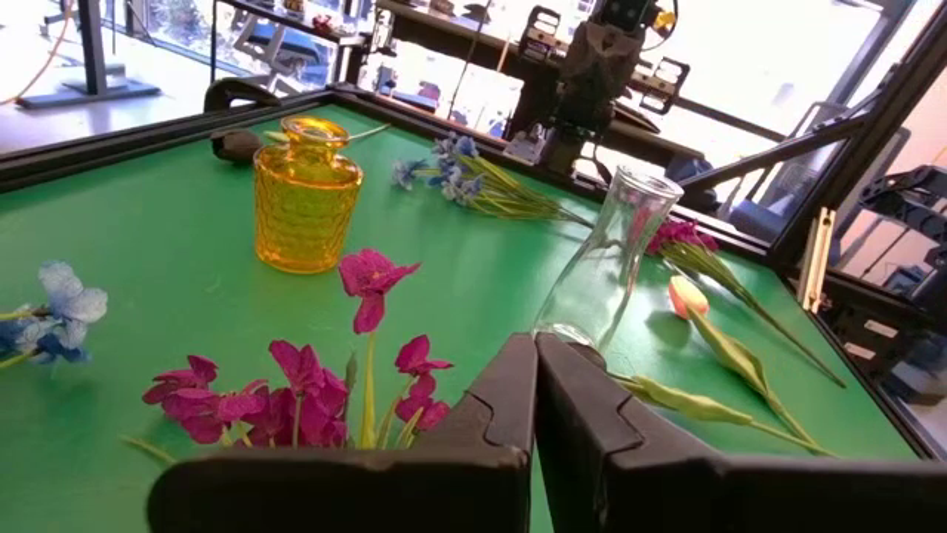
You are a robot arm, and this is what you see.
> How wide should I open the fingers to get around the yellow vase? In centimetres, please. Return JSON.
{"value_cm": 6.8}
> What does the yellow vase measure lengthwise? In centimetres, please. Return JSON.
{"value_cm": 11.1}
